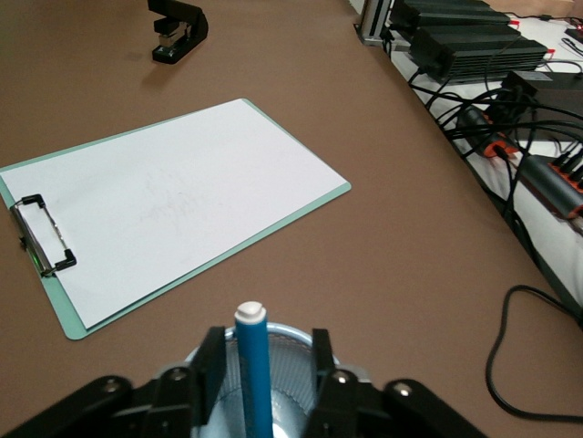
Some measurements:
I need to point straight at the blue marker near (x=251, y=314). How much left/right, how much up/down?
0.3 inches to the left, then 0.8 inches up
